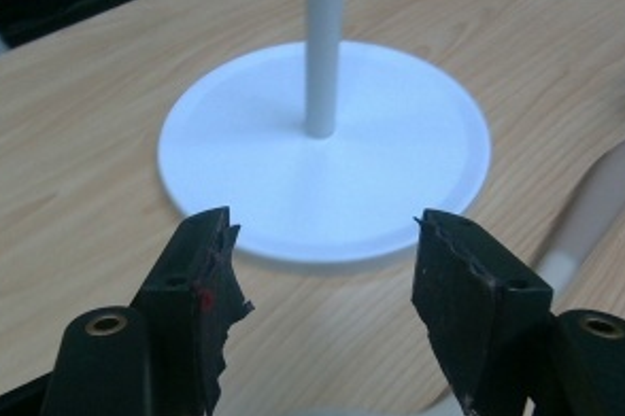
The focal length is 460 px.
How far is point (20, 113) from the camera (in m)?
0.35
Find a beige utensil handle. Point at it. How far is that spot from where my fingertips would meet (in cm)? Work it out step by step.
Where the fingertips would meet: at (322, 262), depth ≈ 11.4 cm
Beige utensil handle: at (615, 175), depth ≈ 25.6 cm
Forward = object depth − fingertip depth = 25.6 − 11.4 = 14.2 cm
Right of the fingertips ≈ 17.6 cm
Down from the fingertips ≈ -3.9 cm
Total distance = √(forward² + right² + down²) = √(14.2² + 17.6² + (-3.9)²) = 22.9 cm
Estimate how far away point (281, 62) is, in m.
0.35
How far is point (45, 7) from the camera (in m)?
1.65
